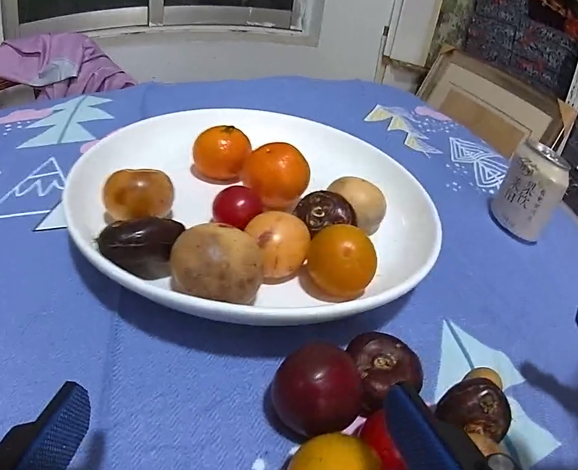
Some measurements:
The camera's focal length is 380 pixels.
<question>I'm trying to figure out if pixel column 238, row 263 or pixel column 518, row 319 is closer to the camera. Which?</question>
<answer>Pixel column 238, row 263</answer>
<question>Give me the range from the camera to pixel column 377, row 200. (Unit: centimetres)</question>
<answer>About 25.3cm</answer>
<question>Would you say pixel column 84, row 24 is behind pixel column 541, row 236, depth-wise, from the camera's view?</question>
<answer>Yep</answer>
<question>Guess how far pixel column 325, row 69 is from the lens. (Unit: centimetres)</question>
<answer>About 137.9cm</answer>
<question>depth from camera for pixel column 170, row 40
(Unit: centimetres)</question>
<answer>About 112.4cm</answer>
